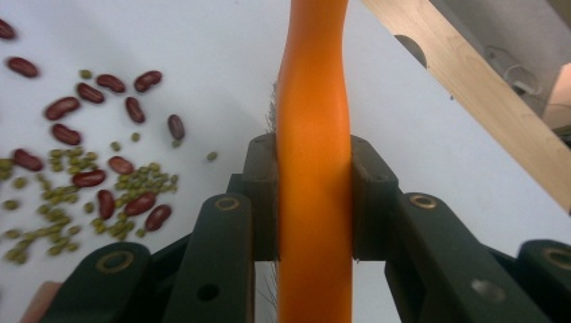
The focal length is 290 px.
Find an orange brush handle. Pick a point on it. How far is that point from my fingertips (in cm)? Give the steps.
Where the fingertips would meet: pixel (308, 178), depth ≈ 11.2 cm
Orange brush handle: pixel (314, 140), depth ≈ 7.2 cm
Ahead = object depth - fingertip depth = 7.2 - 11.2 = -4.0 cm
Right of the fingertips ≈ -0.2 cm
Down from the fingertips ≈ -1.2 cm
Distance = sqrt(ahead^2 + right^2 + down^2) = sqrt((-4.0)^2 + (-0.2)^2 + (-1.2)^2) = 4.2 cm
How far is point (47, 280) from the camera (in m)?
0.14
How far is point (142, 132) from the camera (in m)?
0.17
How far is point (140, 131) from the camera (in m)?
0.17
